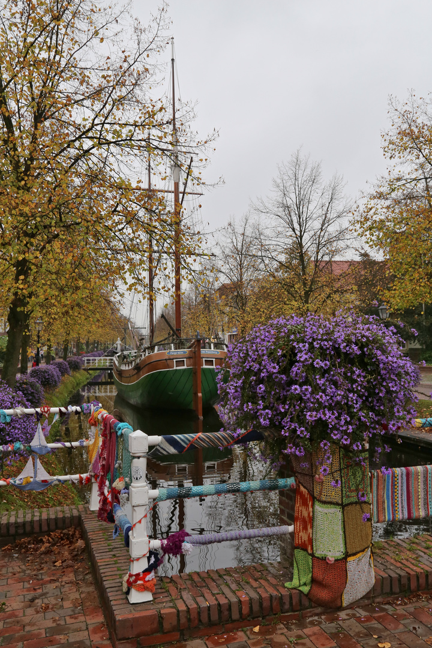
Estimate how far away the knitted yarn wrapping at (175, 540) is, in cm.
303.7
